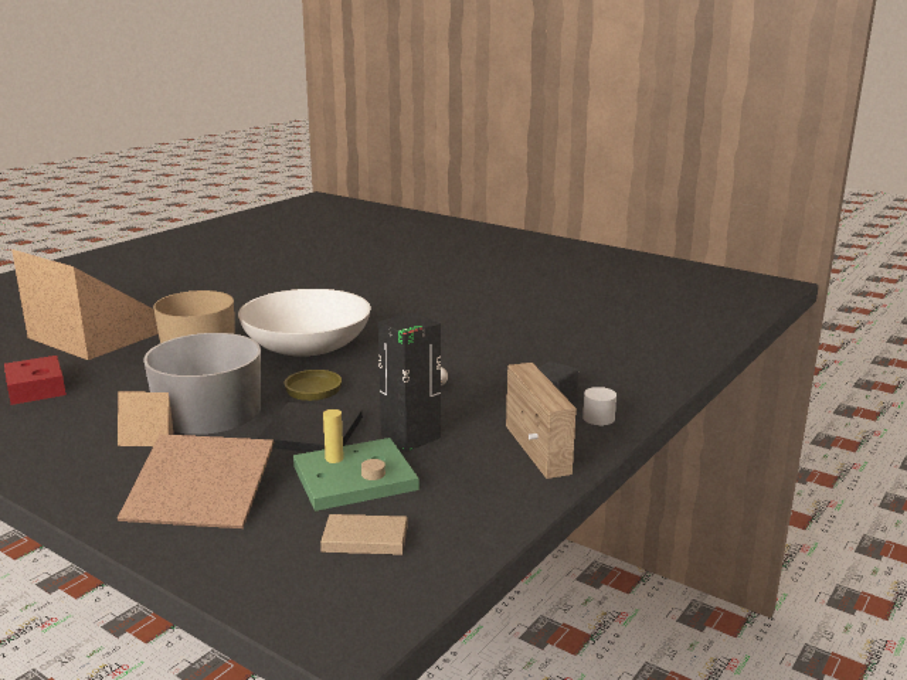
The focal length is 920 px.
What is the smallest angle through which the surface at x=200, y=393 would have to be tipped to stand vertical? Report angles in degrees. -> 4
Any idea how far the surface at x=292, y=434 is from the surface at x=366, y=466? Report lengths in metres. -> 0.12
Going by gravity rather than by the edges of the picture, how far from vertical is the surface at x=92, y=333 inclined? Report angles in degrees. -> 0
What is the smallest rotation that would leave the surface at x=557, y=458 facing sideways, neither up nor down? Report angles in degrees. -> 0
